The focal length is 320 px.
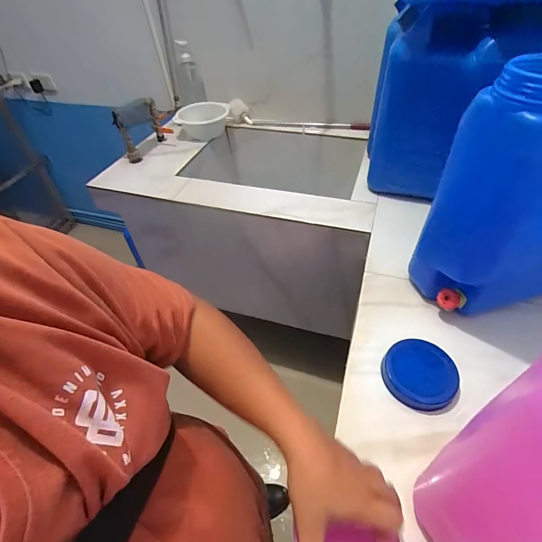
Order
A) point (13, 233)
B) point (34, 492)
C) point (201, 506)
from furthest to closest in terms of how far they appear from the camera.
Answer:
point (201, 506)
point (13, 233)
point (34, 492)

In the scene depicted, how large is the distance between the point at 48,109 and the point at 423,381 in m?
2.12

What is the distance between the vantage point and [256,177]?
1.46 meters

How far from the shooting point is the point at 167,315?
343 millimetres

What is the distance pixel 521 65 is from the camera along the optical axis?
40.4cm

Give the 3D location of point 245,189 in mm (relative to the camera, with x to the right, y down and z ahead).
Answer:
(-81, -259, 1024)

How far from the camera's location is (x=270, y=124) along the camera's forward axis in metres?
1.28

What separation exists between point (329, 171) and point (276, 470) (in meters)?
1.21

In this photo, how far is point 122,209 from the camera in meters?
1.10

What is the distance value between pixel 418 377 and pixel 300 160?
42.01 inches

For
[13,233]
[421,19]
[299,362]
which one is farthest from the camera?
[299,362]

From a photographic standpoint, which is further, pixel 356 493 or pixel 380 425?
pixel 380 425

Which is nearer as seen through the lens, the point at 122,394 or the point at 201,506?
the point at 122,394

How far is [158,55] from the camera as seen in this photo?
1337mm

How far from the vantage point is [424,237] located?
619 mm

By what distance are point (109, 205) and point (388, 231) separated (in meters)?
0.92

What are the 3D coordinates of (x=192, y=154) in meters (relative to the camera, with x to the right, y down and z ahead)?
(-0.293, -0.434, 1.200)

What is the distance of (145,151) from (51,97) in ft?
3.08

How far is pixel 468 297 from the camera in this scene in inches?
23.53

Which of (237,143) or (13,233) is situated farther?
(237,143)

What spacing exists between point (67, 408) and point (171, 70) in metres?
1.53

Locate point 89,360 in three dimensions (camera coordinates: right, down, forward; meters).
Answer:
(-0.127, 0.063, 0.227)

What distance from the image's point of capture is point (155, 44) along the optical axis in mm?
1311
